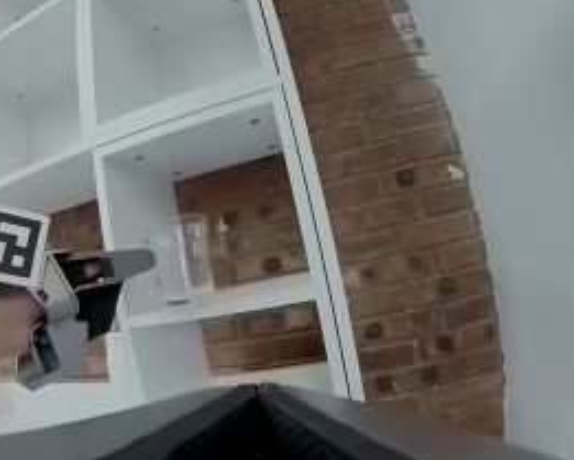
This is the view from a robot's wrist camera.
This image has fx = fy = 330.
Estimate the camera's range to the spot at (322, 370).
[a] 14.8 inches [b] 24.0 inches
b
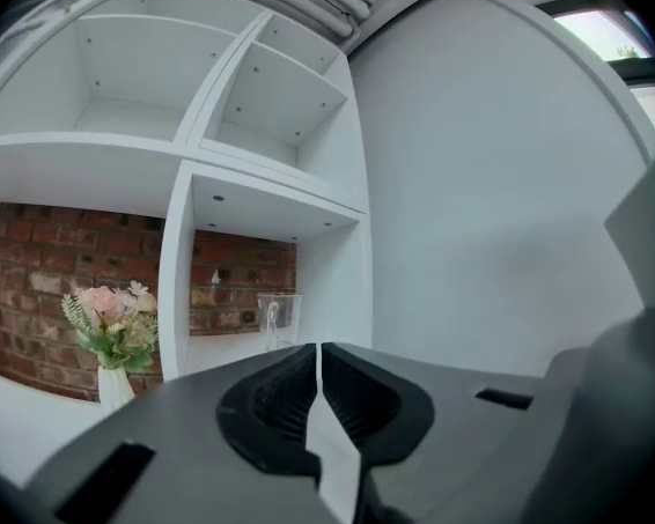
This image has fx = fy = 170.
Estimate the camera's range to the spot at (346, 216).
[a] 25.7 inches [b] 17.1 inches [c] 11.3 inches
c
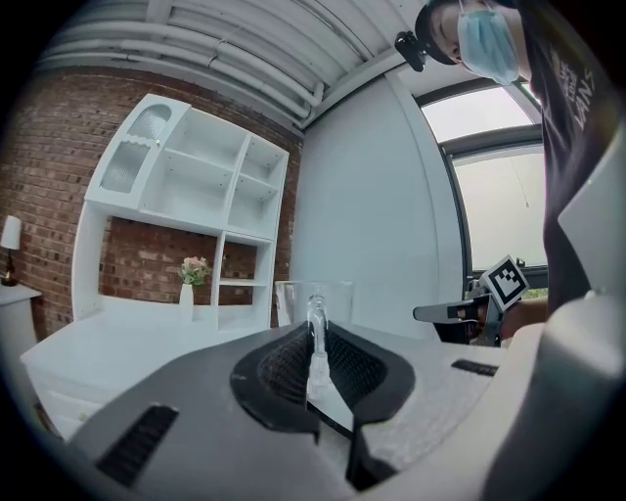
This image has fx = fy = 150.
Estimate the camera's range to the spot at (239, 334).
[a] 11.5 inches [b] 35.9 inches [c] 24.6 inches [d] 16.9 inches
c
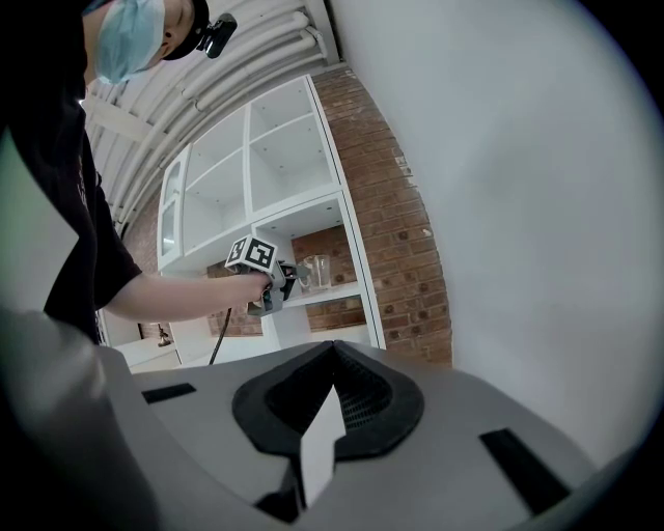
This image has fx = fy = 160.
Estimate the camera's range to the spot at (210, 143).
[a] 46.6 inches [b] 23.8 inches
b
